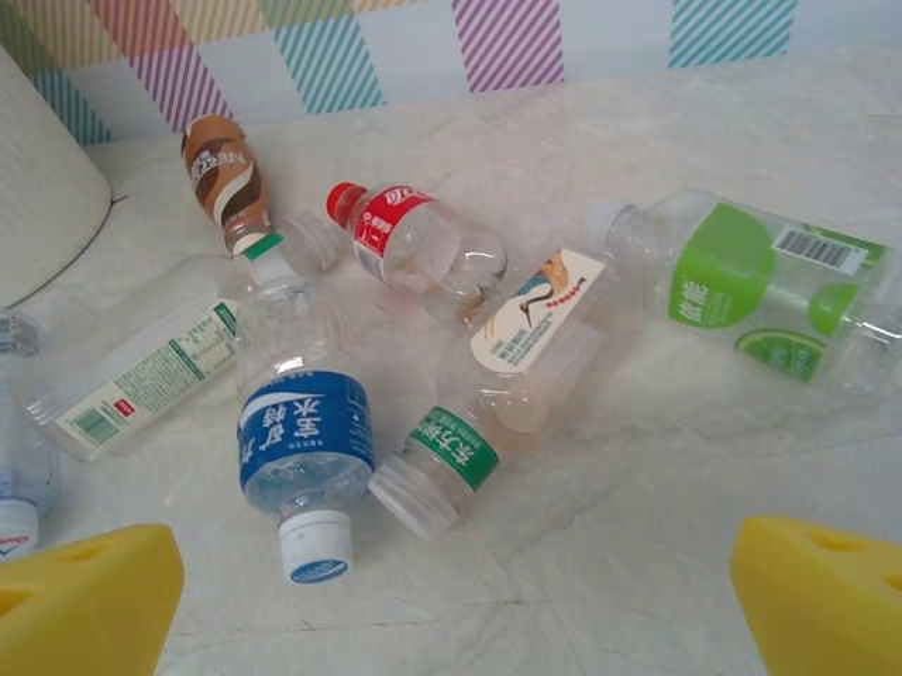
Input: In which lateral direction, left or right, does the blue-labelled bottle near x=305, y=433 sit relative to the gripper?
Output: Left.
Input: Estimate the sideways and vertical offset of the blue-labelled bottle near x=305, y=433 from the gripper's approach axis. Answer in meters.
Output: Left: 0.064 m, down: 0.073 m.
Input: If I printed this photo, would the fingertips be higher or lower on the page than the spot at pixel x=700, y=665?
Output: Higher.
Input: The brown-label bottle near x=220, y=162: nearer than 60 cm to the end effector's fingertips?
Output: Yes.
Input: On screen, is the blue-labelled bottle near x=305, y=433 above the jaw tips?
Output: Yes.
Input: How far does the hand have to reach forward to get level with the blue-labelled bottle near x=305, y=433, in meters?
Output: 0.134 m.
